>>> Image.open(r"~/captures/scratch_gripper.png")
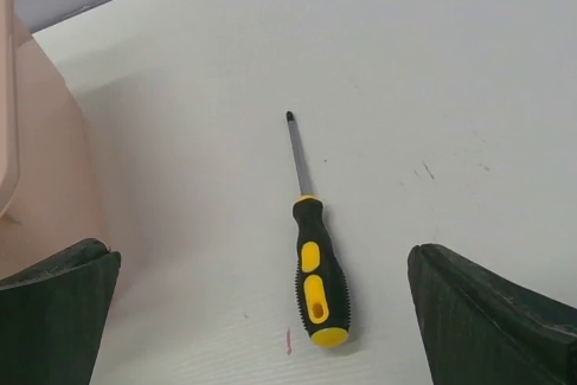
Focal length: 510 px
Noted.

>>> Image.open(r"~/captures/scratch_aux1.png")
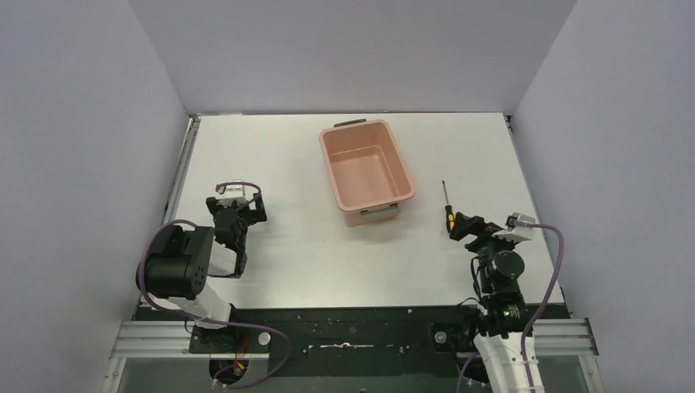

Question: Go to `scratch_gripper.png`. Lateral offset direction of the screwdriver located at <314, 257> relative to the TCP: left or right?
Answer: Right

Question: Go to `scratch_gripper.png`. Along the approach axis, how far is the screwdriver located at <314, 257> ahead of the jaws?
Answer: 82 millimeters

